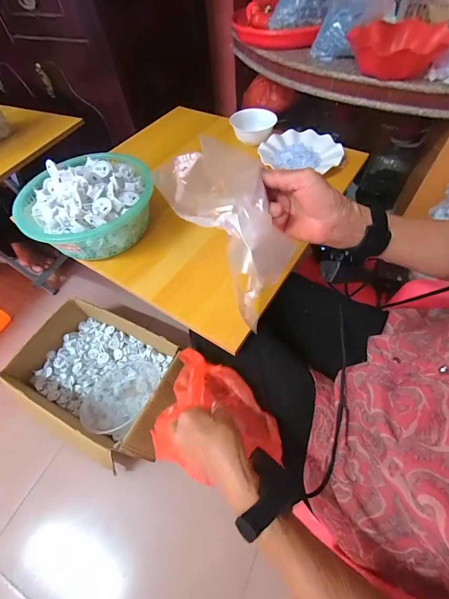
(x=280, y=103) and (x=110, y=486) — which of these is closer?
(x=110, y=486)

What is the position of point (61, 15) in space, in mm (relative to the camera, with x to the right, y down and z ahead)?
(-454, -791, 761)

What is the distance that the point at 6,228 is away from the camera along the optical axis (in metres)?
1.192

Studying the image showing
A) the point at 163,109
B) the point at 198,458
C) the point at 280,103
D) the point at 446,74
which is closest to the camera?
the point at 198,458

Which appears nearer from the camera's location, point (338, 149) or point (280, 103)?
point (338, 149)

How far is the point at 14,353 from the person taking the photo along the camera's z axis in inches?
39.70

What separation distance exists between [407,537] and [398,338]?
0.764ft

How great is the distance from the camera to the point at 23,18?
788 millimetres

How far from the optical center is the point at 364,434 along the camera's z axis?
0.343 meters

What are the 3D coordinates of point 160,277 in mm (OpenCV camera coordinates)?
(-114, -39, 487)

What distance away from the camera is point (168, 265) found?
0.504 metres

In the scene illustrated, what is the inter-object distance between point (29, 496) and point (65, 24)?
4.348 feet

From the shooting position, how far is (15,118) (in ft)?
2.973

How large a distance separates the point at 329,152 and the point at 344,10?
39.3cm

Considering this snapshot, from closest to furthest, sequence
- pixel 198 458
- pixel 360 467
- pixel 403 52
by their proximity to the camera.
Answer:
pixel 198 458 → pixel 360 467 → pixel 403 52

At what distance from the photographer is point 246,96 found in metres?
1.035

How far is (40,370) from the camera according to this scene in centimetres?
85.1

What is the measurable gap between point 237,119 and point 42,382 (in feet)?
3.115

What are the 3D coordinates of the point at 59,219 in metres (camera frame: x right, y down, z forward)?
(-0.272, -0.132, 0.451)

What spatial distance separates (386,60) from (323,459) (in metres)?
0.792

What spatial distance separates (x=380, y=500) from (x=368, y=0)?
1.012 m

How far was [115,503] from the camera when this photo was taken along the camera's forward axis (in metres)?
0.762

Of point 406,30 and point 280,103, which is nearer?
point 406,30
